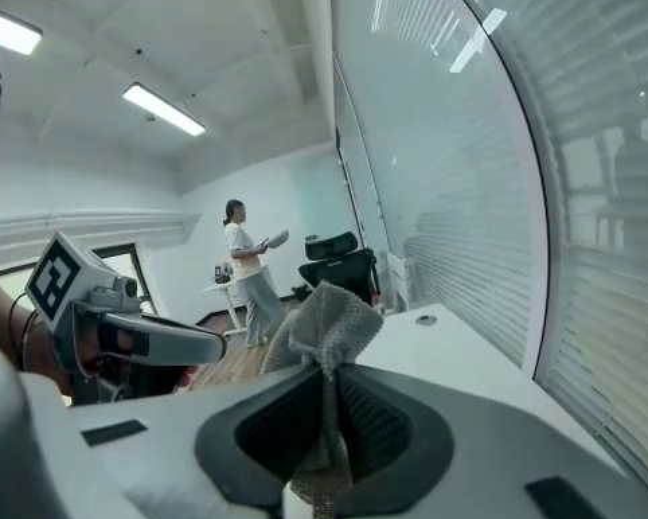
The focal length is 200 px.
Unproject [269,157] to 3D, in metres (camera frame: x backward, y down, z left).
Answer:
(-3.138, -1.687, 0.914)

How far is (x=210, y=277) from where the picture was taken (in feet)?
11.428

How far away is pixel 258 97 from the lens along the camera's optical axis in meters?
2.570

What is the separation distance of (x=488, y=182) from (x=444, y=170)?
6.53 inches

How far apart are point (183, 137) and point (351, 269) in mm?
3557

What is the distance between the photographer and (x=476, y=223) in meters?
0.376

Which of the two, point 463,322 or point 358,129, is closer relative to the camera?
point 463,322

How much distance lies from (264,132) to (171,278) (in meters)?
2.904

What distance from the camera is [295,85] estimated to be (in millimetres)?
2490

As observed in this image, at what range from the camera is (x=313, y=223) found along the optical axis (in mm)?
3270

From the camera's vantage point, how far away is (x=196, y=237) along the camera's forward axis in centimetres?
340.2

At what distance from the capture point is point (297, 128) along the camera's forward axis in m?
3.037

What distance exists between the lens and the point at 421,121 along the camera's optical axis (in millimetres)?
469

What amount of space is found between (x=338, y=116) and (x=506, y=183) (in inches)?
86.58

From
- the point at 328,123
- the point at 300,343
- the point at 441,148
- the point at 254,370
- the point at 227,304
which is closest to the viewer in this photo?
the point at 300,343

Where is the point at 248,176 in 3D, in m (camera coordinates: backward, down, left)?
(-3.201, -1.393, 1.287)

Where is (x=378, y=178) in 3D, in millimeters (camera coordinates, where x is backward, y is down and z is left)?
(-1140, -487, -322)

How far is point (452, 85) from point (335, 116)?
87.94 inches

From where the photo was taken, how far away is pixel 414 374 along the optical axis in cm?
36.4

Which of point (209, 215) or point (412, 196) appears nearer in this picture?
point (412, 196)

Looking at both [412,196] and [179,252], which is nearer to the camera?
[412,196]

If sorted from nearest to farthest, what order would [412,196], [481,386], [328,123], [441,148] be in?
[481,386], [441,148], [412,196], [328,123]

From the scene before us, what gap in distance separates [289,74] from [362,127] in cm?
214.9
